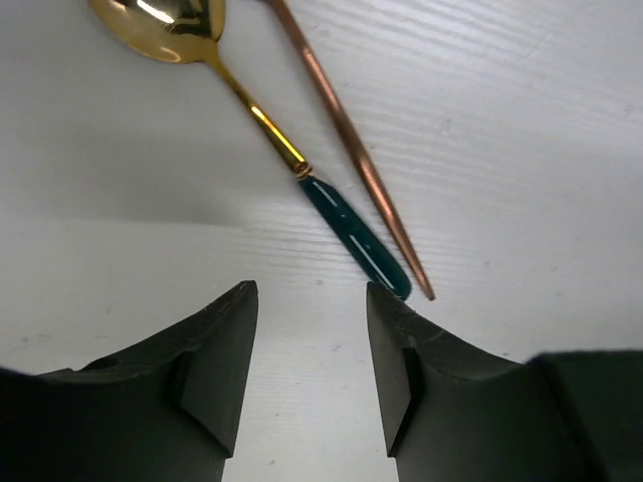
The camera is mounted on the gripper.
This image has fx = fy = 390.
1. A mislabeled point sits on the dark brown slim utensil seen at (354, 145) although it was supposed to mark the gold spoon seen at (171, 30). Is the mistake an offset to the right or left?
Right.
2. To swap the places of the dark brown slim utensil seen at (354, 145) and the gold spoon seen at (171, 30), which way in the image must the dark brown slim utensil seen at (354, 145) move, right or left?
Left.
